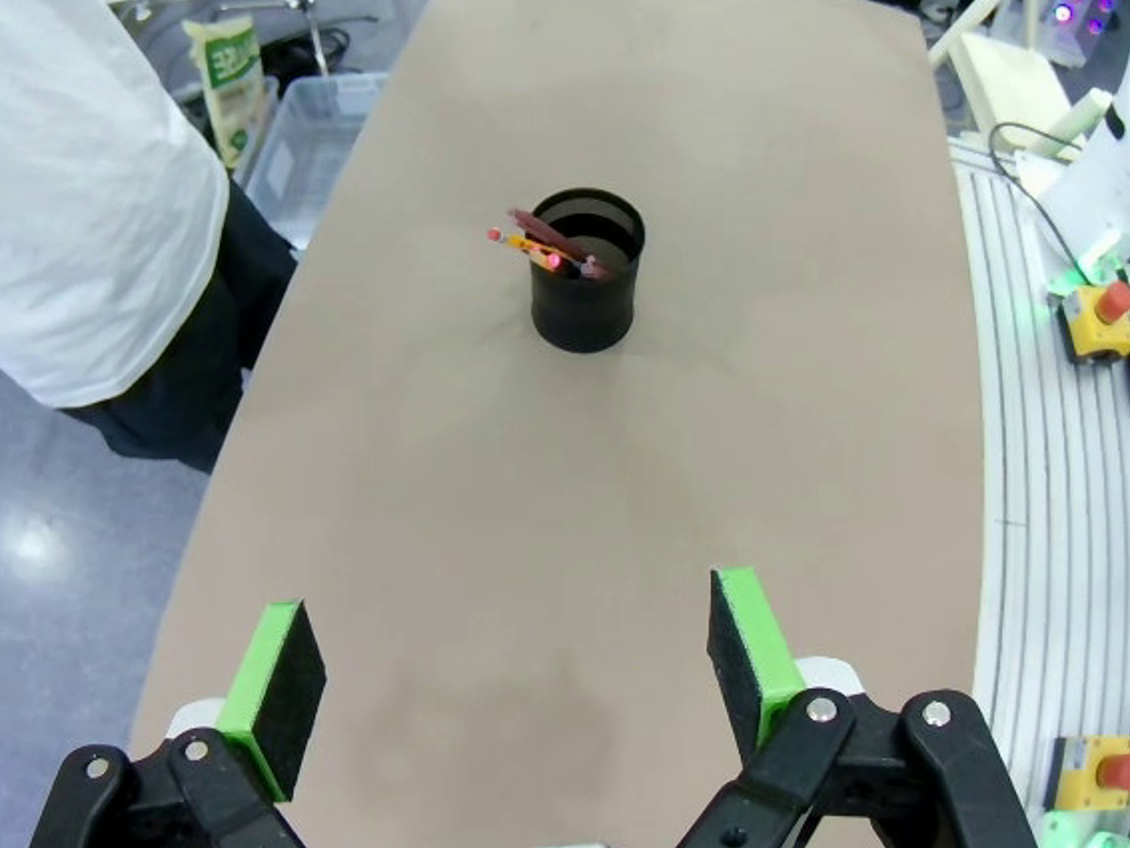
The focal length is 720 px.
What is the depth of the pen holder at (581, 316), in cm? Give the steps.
Physical size ≈ 12.3 cm
Edge pixels: (584, 352), (590, 189)
Size in pixels = √((590 - 584)² + (352 - 189)²) = 163 px
Distance = focal length × physical size / size in pixels = 720 × 12.3 / 163 = 54.3 cm
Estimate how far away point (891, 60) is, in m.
0.679
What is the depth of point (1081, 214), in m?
0.656
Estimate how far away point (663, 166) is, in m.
0.630
